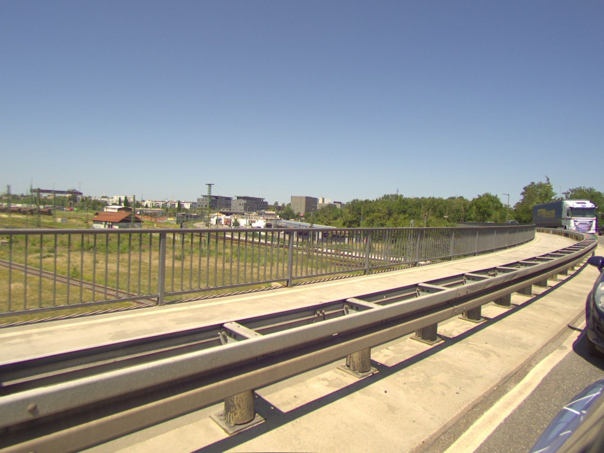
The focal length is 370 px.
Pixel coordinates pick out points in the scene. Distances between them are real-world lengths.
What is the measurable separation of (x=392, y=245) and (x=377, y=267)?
30.8 inches

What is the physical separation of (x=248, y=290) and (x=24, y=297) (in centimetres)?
2259

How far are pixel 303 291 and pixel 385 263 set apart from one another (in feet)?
122

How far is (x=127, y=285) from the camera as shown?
1702 inches

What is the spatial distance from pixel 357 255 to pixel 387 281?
2.68 ft

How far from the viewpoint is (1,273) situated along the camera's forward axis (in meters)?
45.6

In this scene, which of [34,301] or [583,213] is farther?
[583,213]

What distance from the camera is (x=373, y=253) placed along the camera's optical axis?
8.37 meters

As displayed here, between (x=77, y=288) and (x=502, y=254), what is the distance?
137 feet

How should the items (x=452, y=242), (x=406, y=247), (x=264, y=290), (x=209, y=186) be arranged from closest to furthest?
(x=406, y=247), (x=452, y=242), (x=264, y=290), (x=209, y=186)

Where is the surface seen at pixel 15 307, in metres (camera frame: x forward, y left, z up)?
(31.20, 25.13, -6.88)

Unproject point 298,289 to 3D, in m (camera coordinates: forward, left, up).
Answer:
(45.82, 0.47, -7.39)

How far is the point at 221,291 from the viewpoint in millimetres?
41823

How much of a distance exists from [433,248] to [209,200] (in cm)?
6844

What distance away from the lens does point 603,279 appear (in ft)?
14.4

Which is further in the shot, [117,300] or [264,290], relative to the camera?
[264,290]

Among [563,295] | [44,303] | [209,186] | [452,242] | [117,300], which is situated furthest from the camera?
[209,186]

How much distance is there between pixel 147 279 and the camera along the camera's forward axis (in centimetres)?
4607

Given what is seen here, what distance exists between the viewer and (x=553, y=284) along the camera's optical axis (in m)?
8.49

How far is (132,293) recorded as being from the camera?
40.6m

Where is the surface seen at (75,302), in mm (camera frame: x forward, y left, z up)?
(34166, 21507, -6932)

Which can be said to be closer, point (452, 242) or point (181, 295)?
point (452, 242)

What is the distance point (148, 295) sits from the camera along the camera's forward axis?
130 feet
